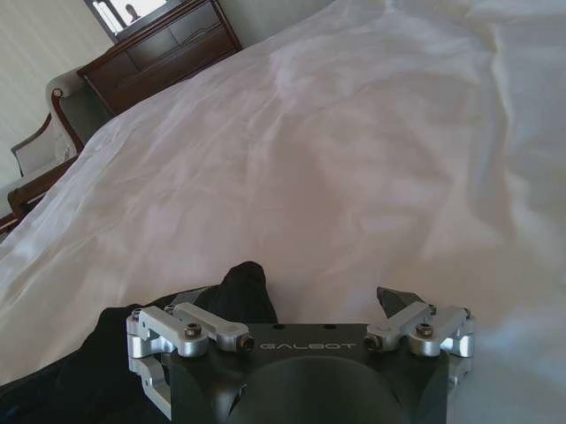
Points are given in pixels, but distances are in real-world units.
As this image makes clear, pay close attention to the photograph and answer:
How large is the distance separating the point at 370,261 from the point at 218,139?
0.36 m

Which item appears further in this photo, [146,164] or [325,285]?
[146,164]

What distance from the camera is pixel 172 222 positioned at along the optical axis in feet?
1.26

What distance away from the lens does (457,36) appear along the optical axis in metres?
0.41

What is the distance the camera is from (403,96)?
1.193 ft

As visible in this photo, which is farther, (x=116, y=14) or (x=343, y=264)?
(x=116, y=14)

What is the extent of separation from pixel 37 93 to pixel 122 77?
1.04m

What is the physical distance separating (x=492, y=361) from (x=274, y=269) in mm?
151

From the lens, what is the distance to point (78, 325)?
0.31m

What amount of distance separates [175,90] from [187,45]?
1.69m

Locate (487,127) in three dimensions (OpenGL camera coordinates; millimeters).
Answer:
(164, 69, -270)

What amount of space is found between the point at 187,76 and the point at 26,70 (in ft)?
4.87

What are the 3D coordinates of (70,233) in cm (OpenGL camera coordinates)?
(-30.4, -2.7, -50.2)

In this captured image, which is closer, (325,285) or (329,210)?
(325,285)

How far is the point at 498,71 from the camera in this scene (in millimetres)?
322

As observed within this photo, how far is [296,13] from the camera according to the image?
2.91m

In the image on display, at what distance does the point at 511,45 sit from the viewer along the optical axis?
34.5cm

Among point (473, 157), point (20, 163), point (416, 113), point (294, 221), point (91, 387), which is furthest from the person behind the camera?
point (20, 163)

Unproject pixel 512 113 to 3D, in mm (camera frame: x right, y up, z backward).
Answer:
(184, 80, -270)

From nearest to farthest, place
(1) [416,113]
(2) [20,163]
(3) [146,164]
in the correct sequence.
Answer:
1. (1) [416,113]
2. (3) [146,164]
3. (2) [20,163]

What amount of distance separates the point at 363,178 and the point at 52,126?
354.0 centimetres

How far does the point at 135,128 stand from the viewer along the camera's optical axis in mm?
884

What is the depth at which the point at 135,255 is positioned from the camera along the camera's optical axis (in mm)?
363
